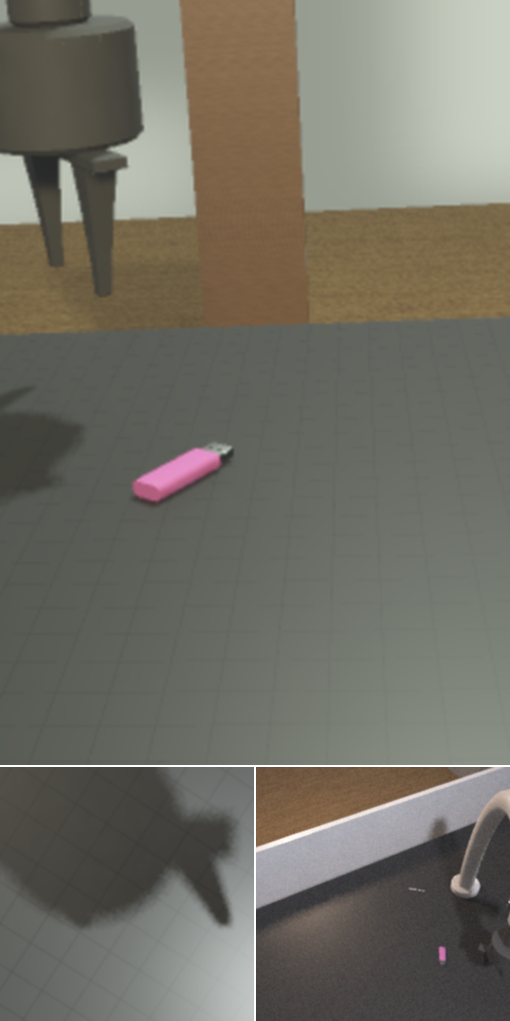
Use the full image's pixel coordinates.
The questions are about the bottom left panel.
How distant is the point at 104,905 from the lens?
0.22 m

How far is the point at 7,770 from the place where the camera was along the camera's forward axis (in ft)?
0.69

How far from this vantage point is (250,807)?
0.20 meters

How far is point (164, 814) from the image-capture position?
203 millimetres
